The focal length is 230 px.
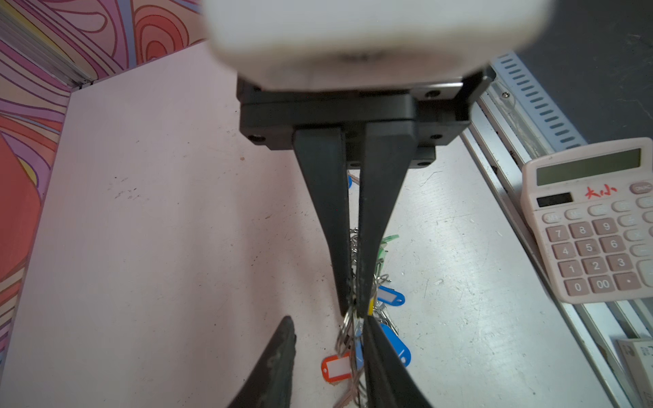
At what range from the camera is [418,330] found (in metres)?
0.25

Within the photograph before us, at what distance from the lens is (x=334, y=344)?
10.37 inches

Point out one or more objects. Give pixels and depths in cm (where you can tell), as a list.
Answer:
- red tag (335, 368): 25.3 cm
- small split ring (344, 328)

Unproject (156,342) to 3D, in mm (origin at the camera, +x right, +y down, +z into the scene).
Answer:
(-224, 172, 297)

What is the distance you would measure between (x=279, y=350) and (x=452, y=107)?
4.42 inches

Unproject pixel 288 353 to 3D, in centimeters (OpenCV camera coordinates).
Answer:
(-1.4, 4.9, 7.7)

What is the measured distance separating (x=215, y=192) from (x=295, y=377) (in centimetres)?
26.4

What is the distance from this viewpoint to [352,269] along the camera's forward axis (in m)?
0.10

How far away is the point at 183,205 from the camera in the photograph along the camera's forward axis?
0.36 m

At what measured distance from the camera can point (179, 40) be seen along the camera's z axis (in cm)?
55.9

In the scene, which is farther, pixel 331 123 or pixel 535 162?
pixel 535 162

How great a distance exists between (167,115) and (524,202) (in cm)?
58.8

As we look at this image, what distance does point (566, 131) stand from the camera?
0.980 ft

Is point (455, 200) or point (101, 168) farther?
point (101, 168)

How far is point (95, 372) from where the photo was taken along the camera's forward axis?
297 millimetres

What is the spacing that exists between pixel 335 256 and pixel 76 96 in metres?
0.75

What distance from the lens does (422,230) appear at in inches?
11.34

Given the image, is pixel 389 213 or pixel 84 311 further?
pixel 84 311
